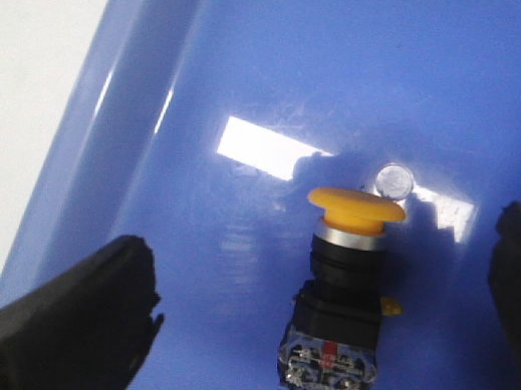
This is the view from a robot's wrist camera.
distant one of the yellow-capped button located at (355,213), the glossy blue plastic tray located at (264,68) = glossy blue plastic tray
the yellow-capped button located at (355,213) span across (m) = 0.017
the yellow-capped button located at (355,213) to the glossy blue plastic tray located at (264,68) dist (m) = 0.083
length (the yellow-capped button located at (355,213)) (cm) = 3.4
